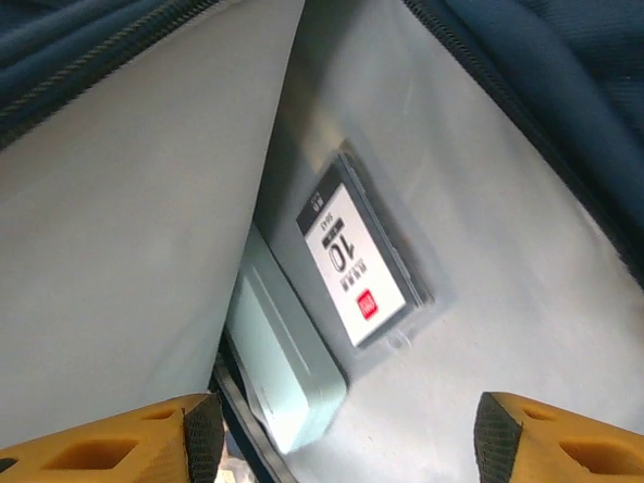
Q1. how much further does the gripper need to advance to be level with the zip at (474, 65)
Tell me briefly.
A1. 8.4 cm more.

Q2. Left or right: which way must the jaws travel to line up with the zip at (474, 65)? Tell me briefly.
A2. Right, I think.

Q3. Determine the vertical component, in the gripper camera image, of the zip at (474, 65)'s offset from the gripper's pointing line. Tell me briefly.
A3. 6.6 cm up.

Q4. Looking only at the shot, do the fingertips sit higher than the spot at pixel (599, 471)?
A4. Yes.

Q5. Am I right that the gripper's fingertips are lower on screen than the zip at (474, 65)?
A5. Yes.

